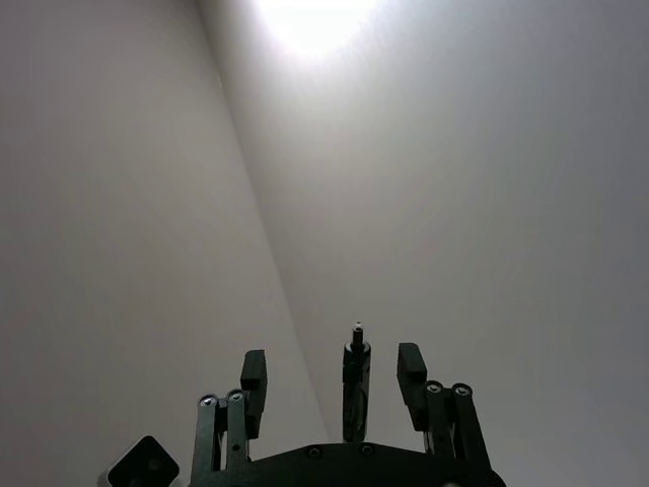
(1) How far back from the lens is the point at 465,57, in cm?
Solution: around 52cm
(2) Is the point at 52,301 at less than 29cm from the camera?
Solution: no
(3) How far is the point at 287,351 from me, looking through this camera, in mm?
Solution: around 902mm
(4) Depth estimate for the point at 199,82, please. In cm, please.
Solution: around 95cm
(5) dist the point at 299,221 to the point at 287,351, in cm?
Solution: around 29cm
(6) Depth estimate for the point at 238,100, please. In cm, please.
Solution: around 101cm
